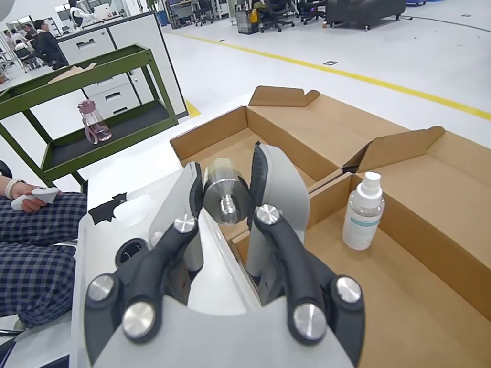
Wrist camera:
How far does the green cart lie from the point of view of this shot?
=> about 84.3 centimetres
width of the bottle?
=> about 4.0 centimetres
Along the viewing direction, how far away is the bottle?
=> about 26.3 centimetres
